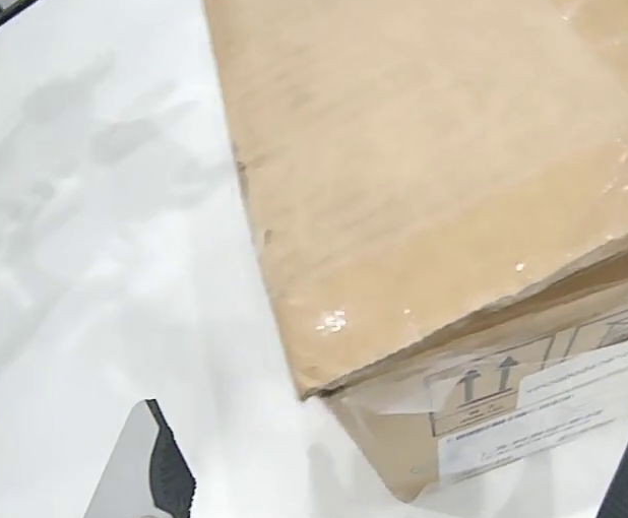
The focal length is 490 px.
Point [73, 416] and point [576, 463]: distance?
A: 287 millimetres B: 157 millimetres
A
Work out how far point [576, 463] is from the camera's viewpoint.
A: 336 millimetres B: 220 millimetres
B
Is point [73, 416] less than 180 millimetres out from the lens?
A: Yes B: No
B
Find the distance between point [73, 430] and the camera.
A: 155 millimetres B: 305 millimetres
B
